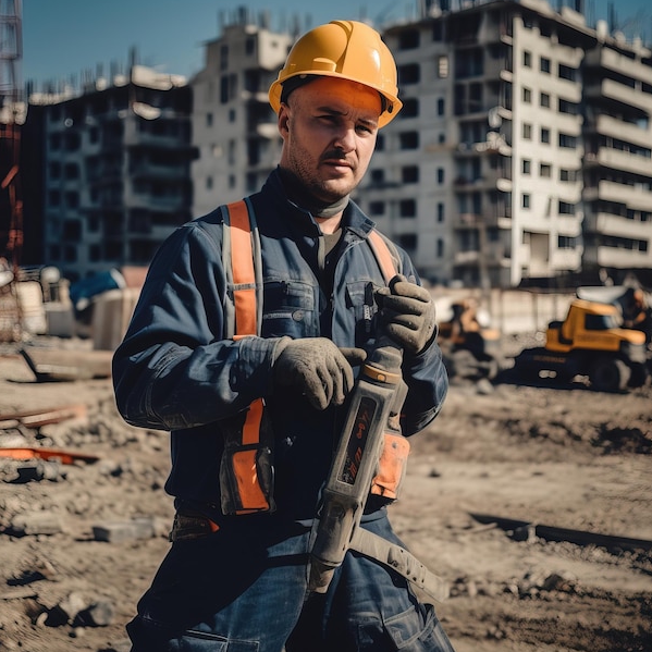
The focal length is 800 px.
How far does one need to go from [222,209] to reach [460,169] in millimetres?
47921

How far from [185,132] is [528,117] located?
26605 mm

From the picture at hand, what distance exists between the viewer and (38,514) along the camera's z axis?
6.38 metres

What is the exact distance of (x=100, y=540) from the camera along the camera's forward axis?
20.2 ft

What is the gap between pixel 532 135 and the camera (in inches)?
1926

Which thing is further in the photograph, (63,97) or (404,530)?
(63,97)

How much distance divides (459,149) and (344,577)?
155 ft

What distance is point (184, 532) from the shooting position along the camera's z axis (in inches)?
85.9

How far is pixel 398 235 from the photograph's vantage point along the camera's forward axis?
5120 centimetres

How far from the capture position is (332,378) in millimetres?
2037

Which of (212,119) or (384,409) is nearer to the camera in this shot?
(384,409)

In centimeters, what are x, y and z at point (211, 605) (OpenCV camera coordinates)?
(-30, 72, 207)

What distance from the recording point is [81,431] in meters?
10.6

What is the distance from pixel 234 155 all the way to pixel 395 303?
5494 centimetres

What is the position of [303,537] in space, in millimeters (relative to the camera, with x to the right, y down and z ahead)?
(-62, 571, 2164)

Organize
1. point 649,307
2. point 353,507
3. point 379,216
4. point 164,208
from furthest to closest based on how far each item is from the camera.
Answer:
point 164,208
point 379,216
point 649,307
point 353,507

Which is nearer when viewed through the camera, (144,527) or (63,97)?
(144,527)

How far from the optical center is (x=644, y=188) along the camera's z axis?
205ft

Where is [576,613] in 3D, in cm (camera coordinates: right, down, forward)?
(155, 178, 496)

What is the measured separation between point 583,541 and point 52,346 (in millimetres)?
20890

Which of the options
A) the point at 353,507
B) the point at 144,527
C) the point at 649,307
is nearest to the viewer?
the point at 353,507

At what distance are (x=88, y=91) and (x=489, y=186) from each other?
1431 inches

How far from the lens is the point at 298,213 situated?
2.33 m
